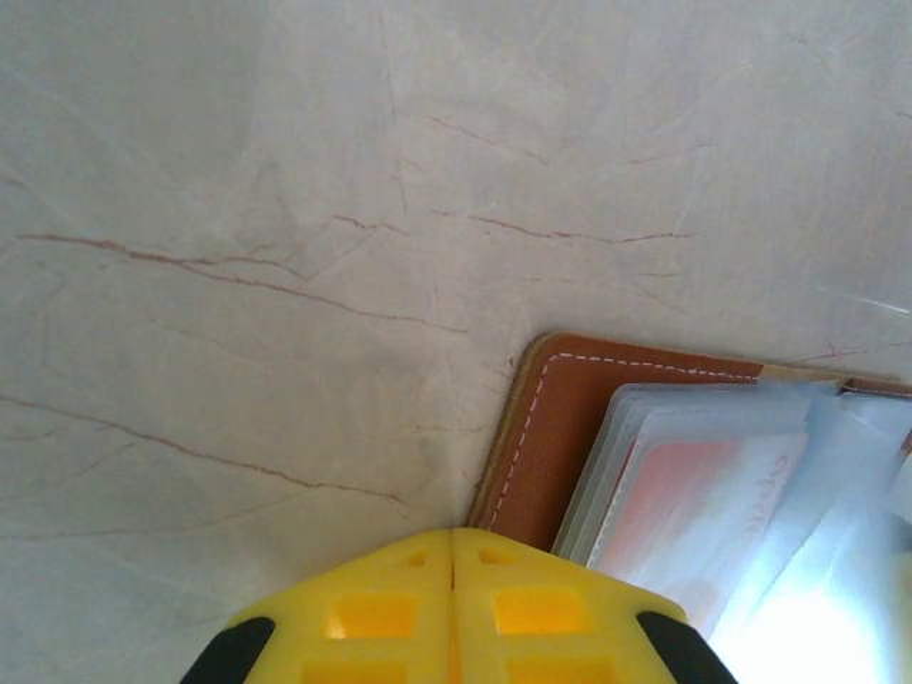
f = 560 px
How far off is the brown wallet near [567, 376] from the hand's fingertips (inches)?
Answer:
1.4 in.
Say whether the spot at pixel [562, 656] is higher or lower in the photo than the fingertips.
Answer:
Lower.
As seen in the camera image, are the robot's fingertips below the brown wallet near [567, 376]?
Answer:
Yes.
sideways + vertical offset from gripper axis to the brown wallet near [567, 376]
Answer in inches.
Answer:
0.7 in right, 1.2 in up.
